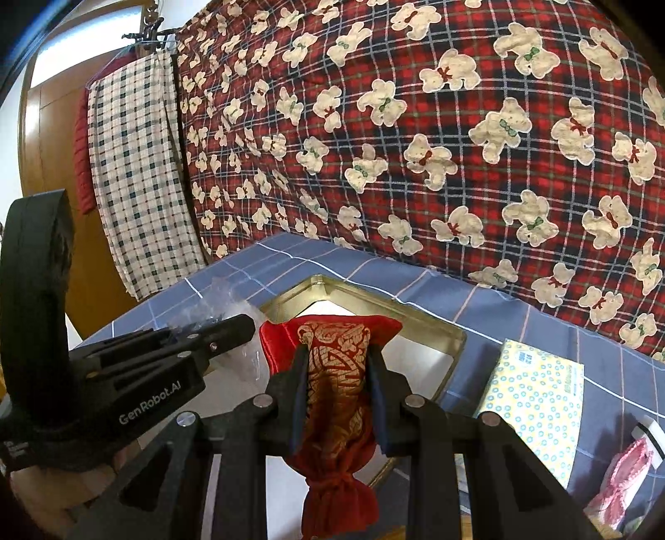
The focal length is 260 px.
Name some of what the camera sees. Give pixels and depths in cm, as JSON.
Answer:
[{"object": "gold-rimmed tin box", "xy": [441, 332], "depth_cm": 22.8}, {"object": "dotted tissue pack", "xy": [536, 399], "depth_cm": 12.8}, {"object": "checked cloth", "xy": [137, 175], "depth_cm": 64.7}]

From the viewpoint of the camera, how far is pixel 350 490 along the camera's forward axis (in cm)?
8.1

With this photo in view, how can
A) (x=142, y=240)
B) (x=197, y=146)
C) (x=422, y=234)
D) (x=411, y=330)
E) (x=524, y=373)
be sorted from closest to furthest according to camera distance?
(x=524, y=373) → (x=411, y=330) → (x=422, y=234) → (x=197, y=146) → (x=142, y=240)

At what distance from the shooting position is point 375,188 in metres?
0.355

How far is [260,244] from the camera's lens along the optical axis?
1.829 feet

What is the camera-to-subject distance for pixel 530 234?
240 mm

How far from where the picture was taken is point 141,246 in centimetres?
76.5

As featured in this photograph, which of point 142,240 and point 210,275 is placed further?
point 142,240

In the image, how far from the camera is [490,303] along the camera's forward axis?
0.299 metres

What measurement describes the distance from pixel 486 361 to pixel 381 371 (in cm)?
20.0

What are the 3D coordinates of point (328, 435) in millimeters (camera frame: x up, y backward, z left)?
(-60, -91, 3)

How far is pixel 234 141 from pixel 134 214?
50.6 cm

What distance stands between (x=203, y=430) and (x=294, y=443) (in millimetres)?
30

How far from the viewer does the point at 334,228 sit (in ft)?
1.600

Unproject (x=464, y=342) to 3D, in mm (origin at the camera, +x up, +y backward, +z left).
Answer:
(-48, -197, -111)

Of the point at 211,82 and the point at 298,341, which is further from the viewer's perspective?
the point at 211,82

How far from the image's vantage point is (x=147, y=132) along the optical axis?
0.593m
